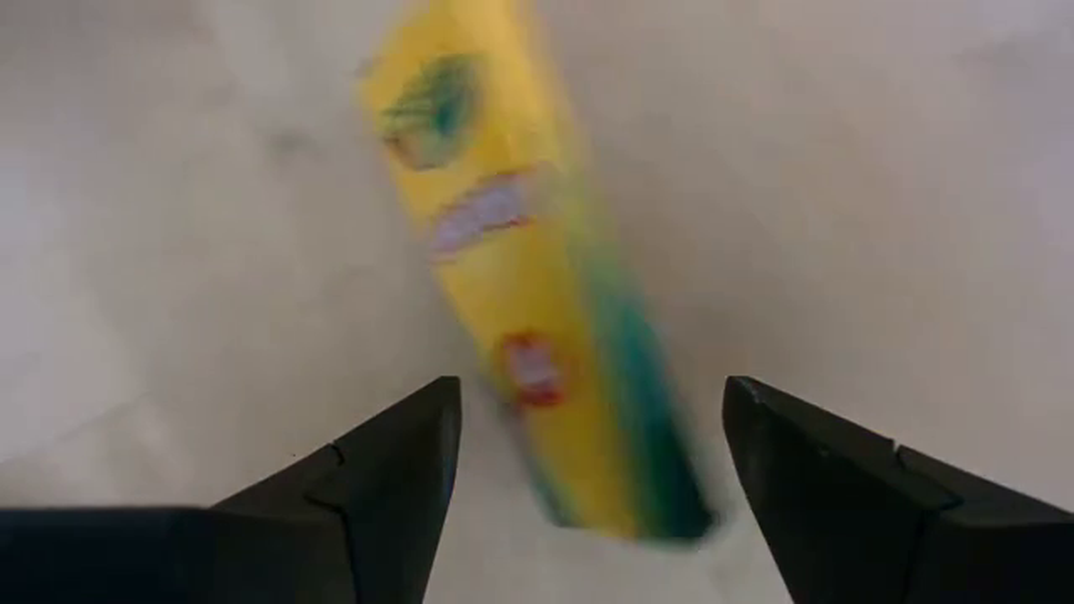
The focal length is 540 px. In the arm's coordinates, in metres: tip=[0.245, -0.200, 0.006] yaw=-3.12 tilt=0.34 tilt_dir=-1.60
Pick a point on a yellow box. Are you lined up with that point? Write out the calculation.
Yellow box: at (537, 287)
Where the gripper would land: (593, 396)
Offset right in the picture: about -0.012 m
Offset up in the picture: about 0.022 m
Picture right, in the arm's axes = (cos(yaw), sin(yaw)) = (cos(-3.12), sin(-3.12)) = (-1.000, -0.022)
Picture up, in the arm's axes = (-sin(yaw), cos(yaw)) = (0.022, -1.000)
Move = offset right * picture right + offset up * picture up = -0.012 * (-1.000, -0.022) + 0.022 * (0.022, -1.000) = (0.012, -0.022) m
Target = tip + move = (0.245, -0.200) + (0.012, -0.022) = (0.257, -0.222) m
Distance to move = sqrt(0.012^2 + (-0.022)^2) = 0.025 m
Lined up (within 0.02 m)? 0.025 >= 0.02, so no
